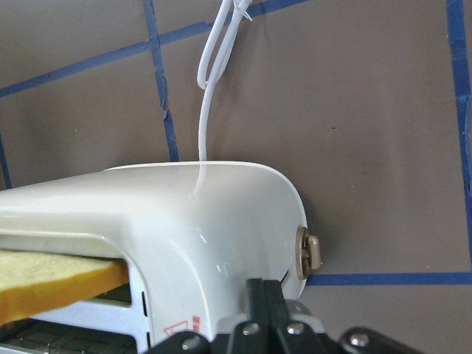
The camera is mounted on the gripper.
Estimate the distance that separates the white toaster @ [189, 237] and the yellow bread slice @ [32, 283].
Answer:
Around 6.6 cm.
